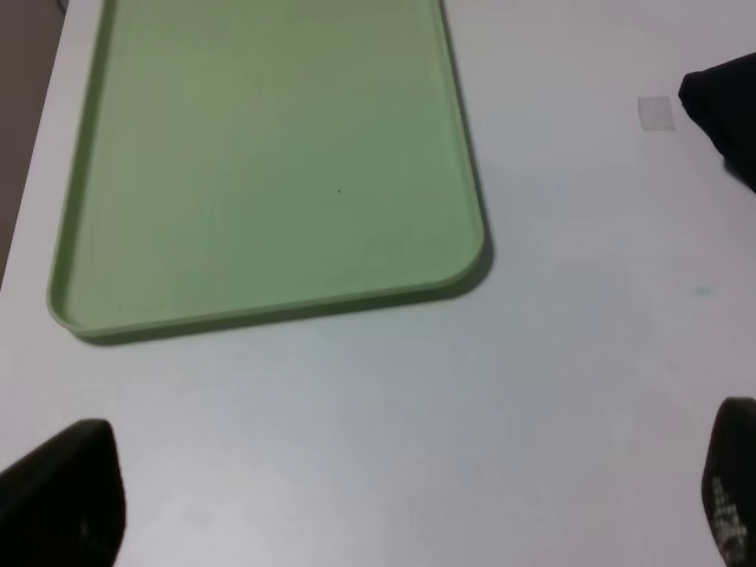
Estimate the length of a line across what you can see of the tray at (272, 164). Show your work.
True span ≈ 26.8 cm
Edge pixels: (73, 169), (471, 169)
Apparent span = 471 − 73 = 398 px
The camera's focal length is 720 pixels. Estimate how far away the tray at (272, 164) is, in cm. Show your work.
Distance from the camera = focal length × true span / apparent span = 720 × 26.8 / 398 = 48.5 cm
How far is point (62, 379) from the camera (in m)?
0.419
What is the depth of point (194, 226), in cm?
46.3
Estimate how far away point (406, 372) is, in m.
0.394
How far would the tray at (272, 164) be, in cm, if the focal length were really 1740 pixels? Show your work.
Distance from the camera = focal length × true span / apparent span = 1740 × 26.8 / 398 = 117.2 cm
